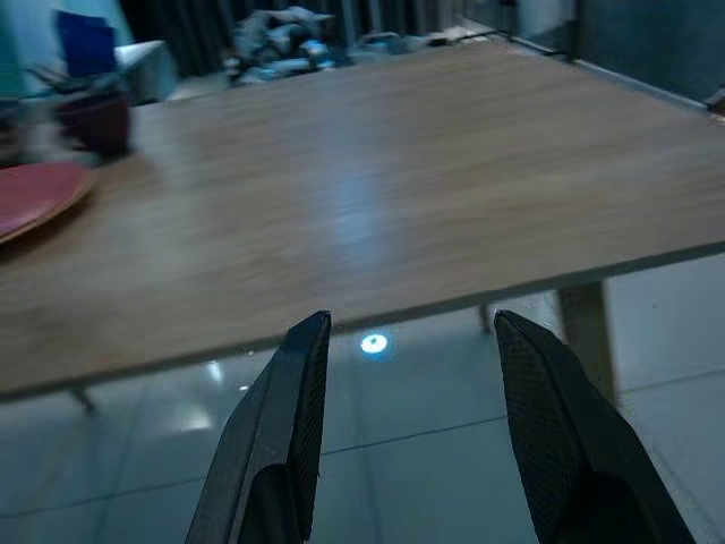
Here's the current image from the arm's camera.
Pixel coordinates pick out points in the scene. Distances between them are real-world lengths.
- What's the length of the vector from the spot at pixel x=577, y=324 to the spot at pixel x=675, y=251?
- 14.5 cm.
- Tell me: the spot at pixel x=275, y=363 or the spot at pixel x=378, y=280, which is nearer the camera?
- The spot at pixel x=275, y=363.
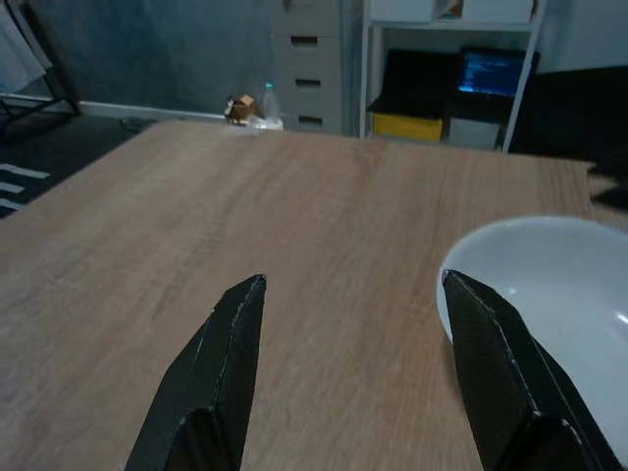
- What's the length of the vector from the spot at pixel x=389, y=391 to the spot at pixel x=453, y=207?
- 18.3 cm.
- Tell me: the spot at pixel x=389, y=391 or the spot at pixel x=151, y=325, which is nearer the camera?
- The spot at pixel x=389, y=391.
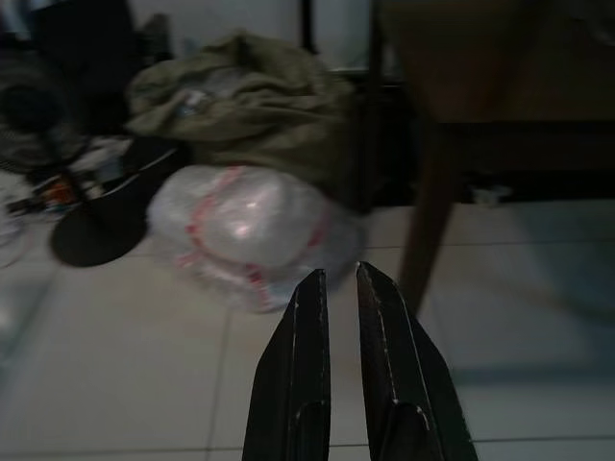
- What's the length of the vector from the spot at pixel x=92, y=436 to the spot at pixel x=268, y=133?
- 83.2 cm.
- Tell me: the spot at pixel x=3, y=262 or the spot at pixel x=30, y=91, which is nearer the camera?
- The spot at pixel x=30, y=91.
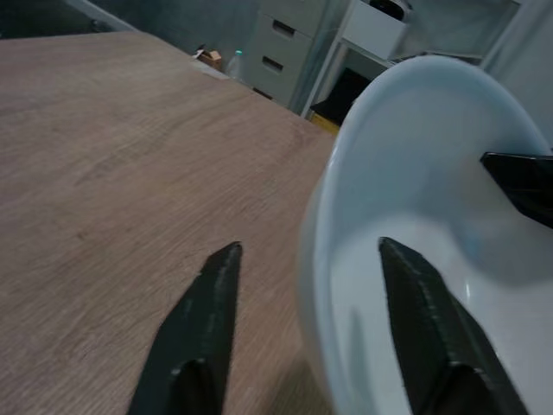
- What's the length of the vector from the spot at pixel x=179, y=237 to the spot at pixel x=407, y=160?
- 16.7 cm.
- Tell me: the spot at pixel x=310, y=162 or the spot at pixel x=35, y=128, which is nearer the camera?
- The spot at pixel x=35, y=128.
